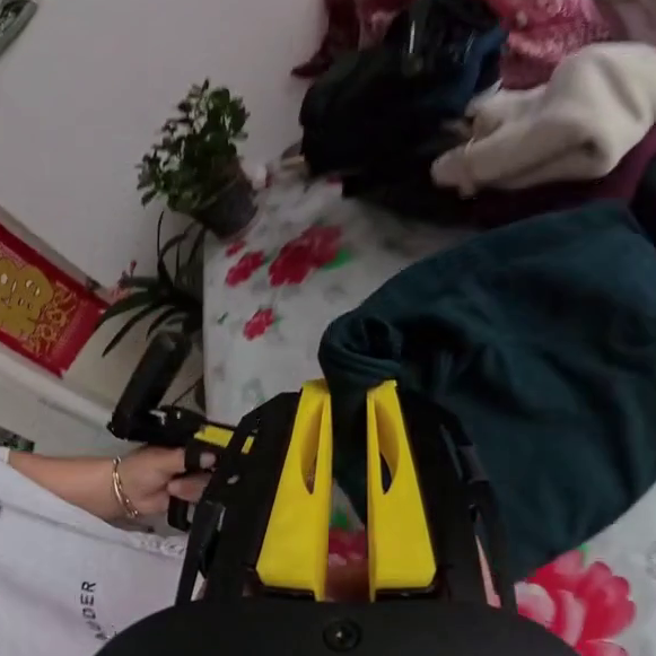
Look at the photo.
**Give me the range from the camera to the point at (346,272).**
542 millimeters

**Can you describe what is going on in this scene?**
A gripper with yellow jaws is holding part of a dark teal garment over a white, floral-printed surface. More clothes are piled up at the back, and leafy plants stand by a pale wall with a red and gold decoration. On the left, a person wearing a gold-coloured bracelet has a hand on a similar black and yellow device.

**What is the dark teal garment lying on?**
It is lying on a white surface covered with a red floral print.

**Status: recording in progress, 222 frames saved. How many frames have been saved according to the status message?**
222 frames

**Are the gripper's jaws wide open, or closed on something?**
Closed on dark teal fabric

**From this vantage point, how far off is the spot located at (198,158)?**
747 millimeters

